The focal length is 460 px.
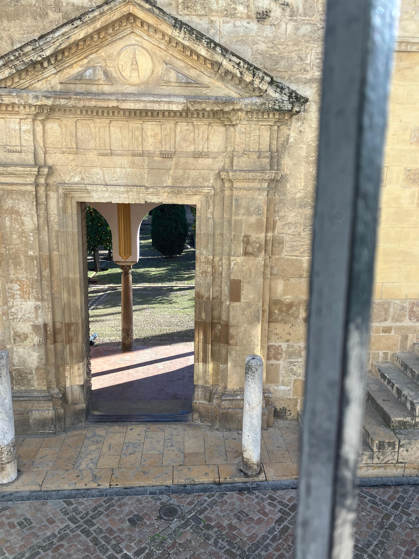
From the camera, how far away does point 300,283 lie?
6718 mm

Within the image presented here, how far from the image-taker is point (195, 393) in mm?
6934

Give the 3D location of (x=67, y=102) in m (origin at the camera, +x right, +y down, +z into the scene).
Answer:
(-1.76, -2.19, 5.77)

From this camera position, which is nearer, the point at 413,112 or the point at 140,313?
the point at 413,112

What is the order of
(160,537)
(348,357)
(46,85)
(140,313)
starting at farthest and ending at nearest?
1. (140,313)
2. (46,85)
3. (160,537)
4. (348,357)

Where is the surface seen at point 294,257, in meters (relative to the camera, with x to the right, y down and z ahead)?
(1.22, -0.31, 6.65)

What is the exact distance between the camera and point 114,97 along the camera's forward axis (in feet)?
19.0

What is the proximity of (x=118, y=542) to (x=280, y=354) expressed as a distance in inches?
132

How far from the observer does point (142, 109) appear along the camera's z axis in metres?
5.90

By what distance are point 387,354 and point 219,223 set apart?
3392mm

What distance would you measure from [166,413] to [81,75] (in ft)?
16.7

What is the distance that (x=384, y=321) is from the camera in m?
7.09

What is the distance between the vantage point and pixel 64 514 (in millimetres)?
5145

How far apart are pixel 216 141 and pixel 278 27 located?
1649 millimetres

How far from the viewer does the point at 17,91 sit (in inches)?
222

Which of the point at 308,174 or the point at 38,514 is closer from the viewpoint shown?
the point at 38,514

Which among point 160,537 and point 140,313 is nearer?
point 160,537

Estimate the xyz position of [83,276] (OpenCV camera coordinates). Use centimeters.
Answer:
(-188, -4, 694)

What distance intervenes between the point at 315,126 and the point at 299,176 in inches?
27.1

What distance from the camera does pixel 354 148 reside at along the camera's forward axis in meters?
0.82

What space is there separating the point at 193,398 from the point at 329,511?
6334mm

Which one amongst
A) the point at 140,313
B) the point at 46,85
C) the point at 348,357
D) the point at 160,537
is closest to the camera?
the point at 348,357

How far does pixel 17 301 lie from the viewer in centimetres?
631
